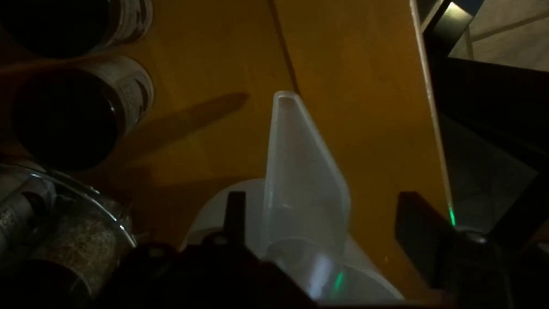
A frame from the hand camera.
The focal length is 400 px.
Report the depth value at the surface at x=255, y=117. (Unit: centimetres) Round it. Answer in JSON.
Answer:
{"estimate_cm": 26}
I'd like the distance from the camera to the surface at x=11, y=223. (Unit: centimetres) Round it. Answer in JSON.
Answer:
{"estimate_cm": 20}
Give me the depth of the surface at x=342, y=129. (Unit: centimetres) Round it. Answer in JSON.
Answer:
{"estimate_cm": 27}
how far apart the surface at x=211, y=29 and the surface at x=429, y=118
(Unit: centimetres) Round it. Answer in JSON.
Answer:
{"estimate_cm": 15}
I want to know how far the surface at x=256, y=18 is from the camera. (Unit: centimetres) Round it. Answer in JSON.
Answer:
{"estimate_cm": 24}
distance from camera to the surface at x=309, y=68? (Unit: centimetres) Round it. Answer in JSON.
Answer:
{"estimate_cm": 25}
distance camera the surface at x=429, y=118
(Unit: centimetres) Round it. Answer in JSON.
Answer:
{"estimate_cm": 27}
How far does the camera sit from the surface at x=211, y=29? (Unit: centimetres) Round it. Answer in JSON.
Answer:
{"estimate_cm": 24}
